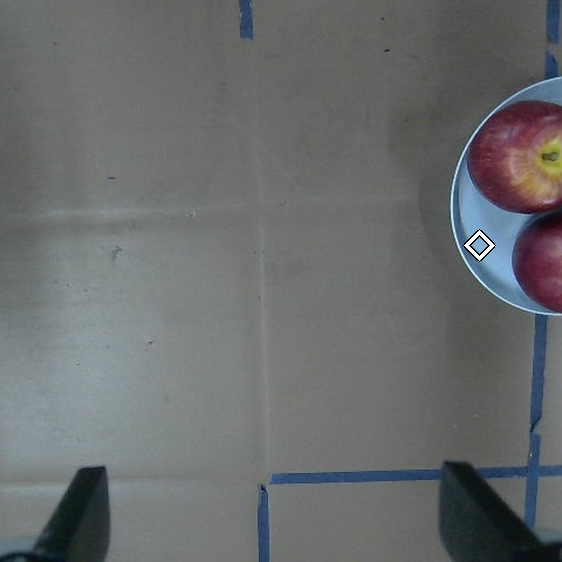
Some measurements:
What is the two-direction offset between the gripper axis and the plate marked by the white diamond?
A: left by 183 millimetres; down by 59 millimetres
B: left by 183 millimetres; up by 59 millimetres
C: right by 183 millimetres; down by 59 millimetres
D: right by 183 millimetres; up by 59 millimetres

D

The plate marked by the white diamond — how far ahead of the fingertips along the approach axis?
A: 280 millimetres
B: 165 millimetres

A

